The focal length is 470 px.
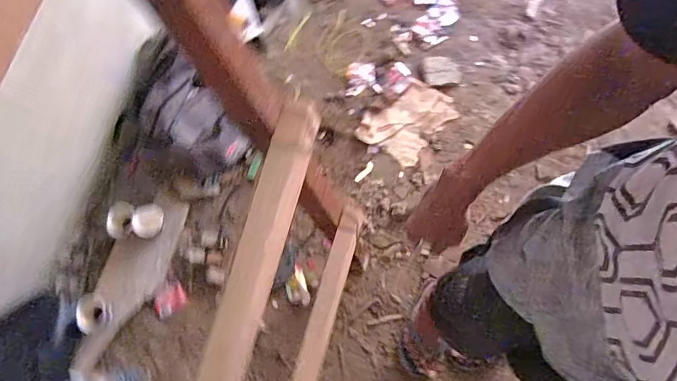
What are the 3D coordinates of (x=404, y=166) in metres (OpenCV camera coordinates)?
(0.193, -0.069, 1.414)

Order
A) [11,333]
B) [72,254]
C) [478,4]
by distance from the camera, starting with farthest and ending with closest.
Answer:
[478,4], [72,254], [11,333]

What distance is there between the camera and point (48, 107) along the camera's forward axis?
1.134m

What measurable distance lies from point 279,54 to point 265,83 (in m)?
0.100

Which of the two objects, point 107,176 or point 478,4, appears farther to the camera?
point 478,4

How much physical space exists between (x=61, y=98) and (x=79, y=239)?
0.384m

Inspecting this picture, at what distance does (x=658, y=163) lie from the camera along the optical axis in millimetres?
378

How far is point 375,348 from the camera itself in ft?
4.180

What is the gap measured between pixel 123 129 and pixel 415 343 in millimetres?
988

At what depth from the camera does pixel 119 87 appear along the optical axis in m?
1.220

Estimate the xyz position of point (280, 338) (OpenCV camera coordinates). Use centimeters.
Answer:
(-15.8, 39.9, 125.8)

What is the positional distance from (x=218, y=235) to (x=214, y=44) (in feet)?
1.788

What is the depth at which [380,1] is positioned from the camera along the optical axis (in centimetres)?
154.3

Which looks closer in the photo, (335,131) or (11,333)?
(11,333)

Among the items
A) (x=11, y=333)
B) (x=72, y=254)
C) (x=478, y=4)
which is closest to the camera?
(x=11, y=333)

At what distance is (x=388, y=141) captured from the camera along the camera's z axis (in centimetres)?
143.1

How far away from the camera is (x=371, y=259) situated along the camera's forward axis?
1.324 meters

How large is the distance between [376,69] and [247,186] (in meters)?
0.549

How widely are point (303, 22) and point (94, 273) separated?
0.968 m

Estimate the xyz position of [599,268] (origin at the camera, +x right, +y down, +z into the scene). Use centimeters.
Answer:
(22.8, 6.9, 42.9)

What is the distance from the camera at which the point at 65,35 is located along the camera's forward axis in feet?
3.591

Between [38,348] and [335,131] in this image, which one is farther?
[335,131]

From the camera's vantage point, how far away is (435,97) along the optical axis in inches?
57.90
